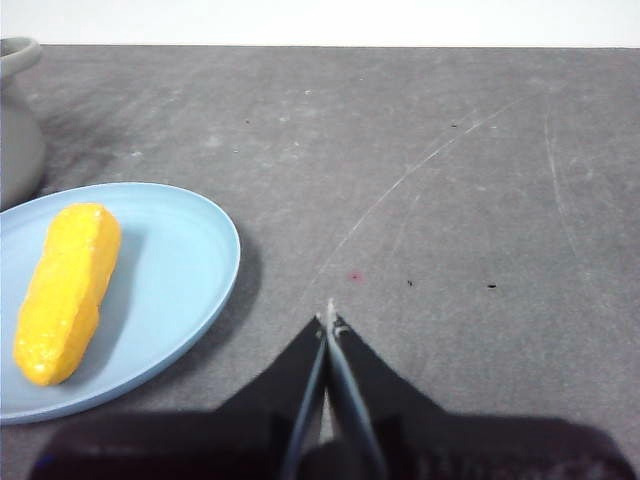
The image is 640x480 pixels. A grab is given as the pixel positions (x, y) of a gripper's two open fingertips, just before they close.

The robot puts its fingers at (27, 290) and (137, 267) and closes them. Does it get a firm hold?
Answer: Yes

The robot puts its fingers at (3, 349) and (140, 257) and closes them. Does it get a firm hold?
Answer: Yes

